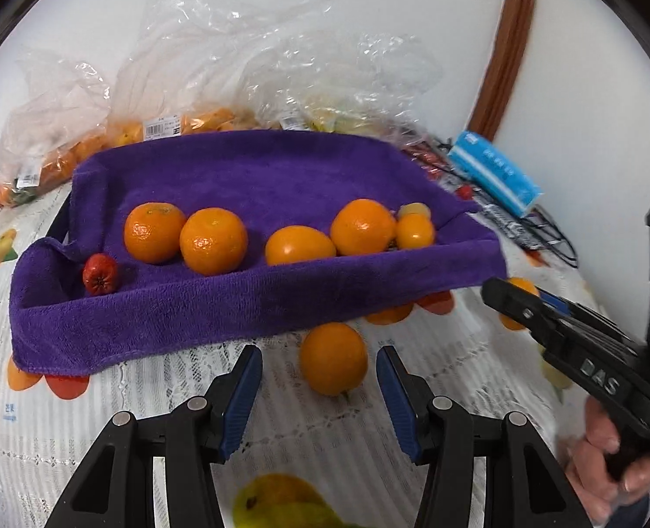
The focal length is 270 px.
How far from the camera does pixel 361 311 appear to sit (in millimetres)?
154

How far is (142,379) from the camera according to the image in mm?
100

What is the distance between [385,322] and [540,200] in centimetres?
55.2

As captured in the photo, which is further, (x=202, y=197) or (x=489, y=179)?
(x=489, y=179)

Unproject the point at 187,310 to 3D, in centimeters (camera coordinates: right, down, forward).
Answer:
(-5.9, 2.0, 10.4)

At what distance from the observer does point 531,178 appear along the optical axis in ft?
1.481

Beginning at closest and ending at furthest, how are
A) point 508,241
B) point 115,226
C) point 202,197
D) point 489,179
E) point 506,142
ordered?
point 115,226
point 202,197
point 508,241
point 489,179
point 506,142

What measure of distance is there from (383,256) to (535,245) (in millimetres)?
269

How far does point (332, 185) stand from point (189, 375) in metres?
0.212

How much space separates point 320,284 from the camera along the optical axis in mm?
128

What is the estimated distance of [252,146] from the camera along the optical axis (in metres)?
0.256

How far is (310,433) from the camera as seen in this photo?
0.336ft

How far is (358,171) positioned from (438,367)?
0.228m

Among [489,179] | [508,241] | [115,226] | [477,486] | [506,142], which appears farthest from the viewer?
[506,142]

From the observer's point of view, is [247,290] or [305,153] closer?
[247,290]

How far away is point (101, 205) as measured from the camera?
154mm

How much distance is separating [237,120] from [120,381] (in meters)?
0.299

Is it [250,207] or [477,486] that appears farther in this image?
[250,207]

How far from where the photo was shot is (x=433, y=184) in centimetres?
24.1

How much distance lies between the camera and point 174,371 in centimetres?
10.9

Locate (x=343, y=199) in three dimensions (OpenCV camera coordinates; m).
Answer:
(0.017, -0.060, 0.242)

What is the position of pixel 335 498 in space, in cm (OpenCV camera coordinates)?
(0.5, 9.9, 8.1)

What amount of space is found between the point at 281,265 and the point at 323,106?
0.813 feet
